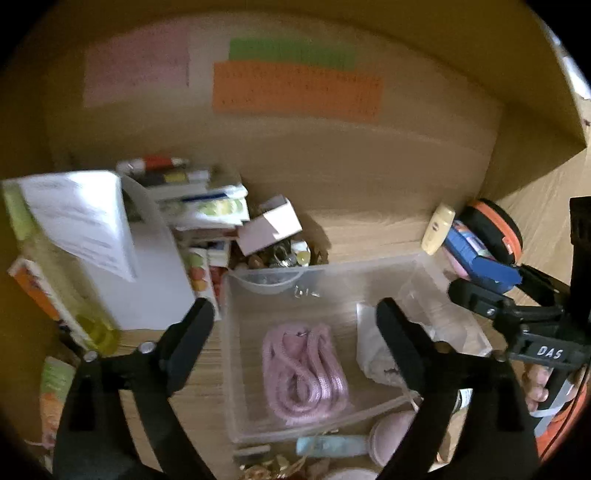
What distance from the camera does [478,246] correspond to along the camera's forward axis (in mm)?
312

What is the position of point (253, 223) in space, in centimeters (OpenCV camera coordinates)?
(-4.5, -1.6, 23.7)

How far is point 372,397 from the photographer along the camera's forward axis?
0.187 metres

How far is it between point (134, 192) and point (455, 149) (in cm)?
45.0

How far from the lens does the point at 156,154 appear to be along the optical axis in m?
0.222

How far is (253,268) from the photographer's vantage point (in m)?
0.248

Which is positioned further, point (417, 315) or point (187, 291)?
point (417, 315)

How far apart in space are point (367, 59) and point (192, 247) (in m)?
0.292

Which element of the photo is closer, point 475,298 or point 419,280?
point 475,298

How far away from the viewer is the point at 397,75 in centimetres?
22.0

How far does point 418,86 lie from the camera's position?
0.233 m

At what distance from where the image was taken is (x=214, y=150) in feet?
0.795

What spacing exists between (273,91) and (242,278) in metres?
0.209

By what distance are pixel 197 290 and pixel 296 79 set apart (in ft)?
0.841

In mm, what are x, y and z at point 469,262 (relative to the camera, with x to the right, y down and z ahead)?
(303, 41, 309)

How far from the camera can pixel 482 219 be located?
1.055ft

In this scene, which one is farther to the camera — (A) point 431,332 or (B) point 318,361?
(A) point 431,332
